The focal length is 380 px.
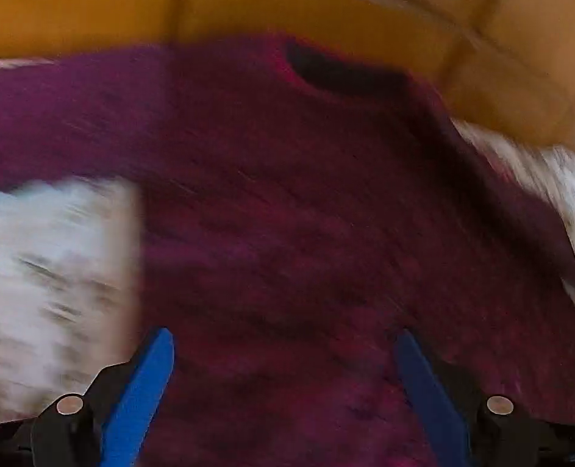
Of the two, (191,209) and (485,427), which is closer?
(485,427)

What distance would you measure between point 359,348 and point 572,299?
1.065 feet

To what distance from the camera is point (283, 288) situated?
0.710 feet

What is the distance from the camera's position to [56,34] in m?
0.361

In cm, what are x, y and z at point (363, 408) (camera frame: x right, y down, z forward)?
(4.0, 9.2, 18.2)

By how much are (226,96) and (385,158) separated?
15.1 centimetres

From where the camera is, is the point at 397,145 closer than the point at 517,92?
Yes

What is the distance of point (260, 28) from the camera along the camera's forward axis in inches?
17.48

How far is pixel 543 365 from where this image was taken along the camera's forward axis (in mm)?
239

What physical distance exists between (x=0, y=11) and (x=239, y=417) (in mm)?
512

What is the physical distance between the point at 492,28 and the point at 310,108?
1.402 ft

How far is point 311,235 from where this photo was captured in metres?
0.247

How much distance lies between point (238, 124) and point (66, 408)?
0.853 feet

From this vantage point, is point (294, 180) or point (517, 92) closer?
point (294, 180)

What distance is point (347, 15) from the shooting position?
45.3cm

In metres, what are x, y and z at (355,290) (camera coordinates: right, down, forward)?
(0.042, 0.035, 0.230)

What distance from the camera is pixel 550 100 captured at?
2.170ft

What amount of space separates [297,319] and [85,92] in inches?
9.50

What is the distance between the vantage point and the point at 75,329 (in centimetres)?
16.3

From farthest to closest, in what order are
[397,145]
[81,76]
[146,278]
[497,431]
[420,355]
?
[397,145], [81,76], [146,278], [420,355], [497,431]

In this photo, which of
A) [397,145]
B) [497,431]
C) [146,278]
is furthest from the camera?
[397,145]

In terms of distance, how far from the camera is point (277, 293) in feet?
0.697

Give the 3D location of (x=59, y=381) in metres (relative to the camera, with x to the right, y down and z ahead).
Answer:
(-0.106, 0.069, 0.143)
